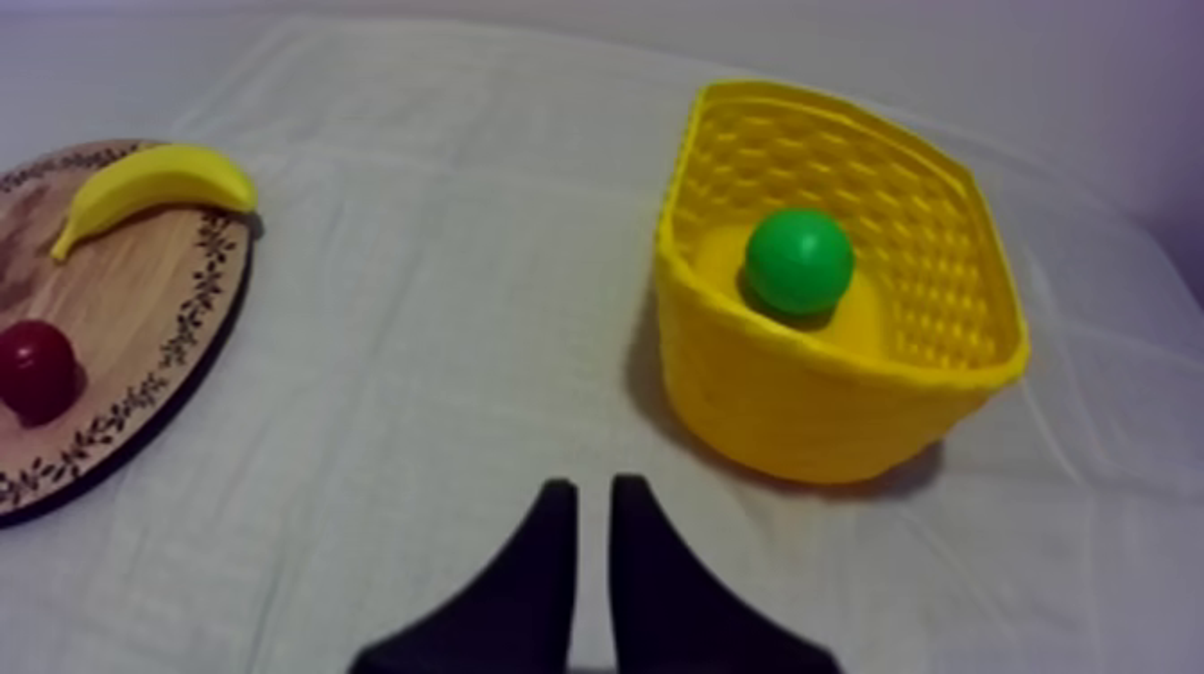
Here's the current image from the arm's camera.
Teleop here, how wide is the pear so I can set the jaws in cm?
6.1
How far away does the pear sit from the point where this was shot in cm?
36.9
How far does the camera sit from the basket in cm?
27.3
